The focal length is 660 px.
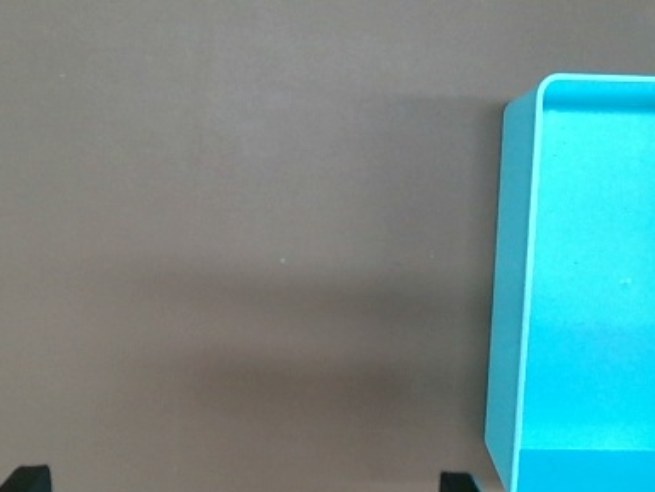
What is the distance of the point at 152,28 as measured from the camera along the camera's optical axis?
1.711 ft

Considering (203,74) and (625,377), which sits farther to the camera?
(625,377)

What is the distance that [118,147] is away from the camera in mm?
532

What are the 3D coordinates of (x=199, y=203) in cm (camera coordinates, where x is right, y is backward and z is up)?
(-10.6, -54.1, 3.5)

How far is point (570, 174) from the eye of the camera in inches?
21.72

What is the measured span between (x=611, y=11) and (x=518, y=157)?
0.511ft

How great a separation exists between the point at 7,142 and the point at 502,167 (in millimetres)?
405

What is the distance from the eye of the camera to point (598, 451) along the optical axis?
0.58m

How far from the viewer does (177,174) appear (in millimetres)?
537

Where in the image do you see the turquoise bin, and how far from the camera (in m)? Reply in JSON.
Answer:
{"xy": [649, 297], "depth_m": 0.568}

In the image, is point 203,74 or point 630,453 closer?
point 203,74

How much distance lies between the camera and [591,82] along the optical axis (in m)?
0.45

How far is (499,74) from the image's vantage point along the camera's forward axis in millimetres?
540

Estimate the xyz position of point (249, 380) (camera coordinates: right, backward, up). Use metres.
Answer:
(-0.068, -0.563, -0.115)

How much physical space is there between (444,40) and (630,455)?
38.7 centimetres

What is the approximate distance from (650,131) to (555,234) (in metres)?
0.11

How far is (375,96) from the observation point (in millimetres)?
537
